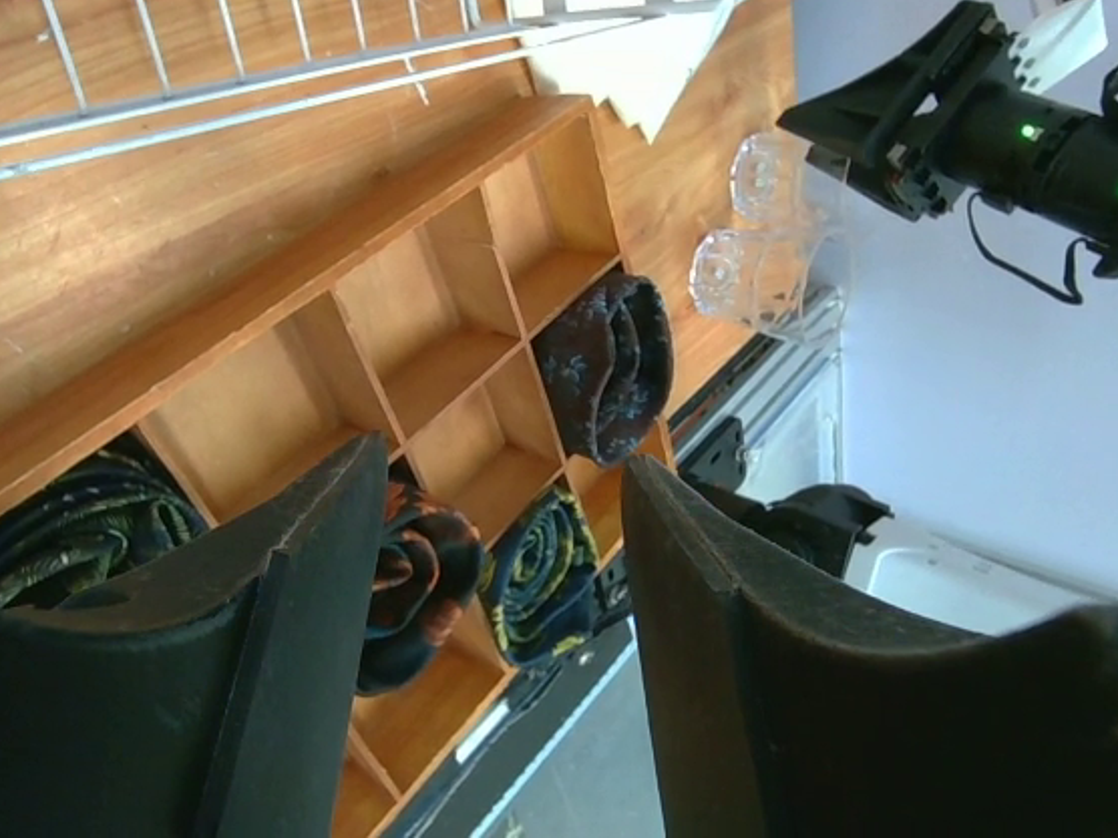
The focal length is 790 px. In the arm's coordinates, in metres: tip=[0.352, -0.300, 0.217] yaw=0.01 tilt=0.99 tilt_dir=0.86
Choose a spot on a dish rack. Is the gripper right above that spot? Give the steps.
Dish rack: at (61, 19)
Spot straight below the gripper: (116, 329)
Offset right in the image: about -0.013 m
Offset up in the image: about 0.107 m
Image right, in the arm's axes = (cos(yaw), sin(yaw)) = (cos(0.01), sin(0.01)) = (1.000, 0.010)
Image up, in the arm's axes = (-sin(yaw), cos(yaw)) = (-0.010, 1.000)
Move = offset right * image right + offset up * image up = -0.013 * (1.000, 0.010) + 0.107 * (-0.010, 1.000) = (-0.014, 0.107) m
Goal = tip + move = (0.352, -0.300) + (-0.014, 0.107) = (0.338, -0.193) m
Distance to move = sqrt((-0.014)^2 + 0.107^2) = 0.108 m
Lined up (within 0.02 m)? 0.108 >= 0.02, so no
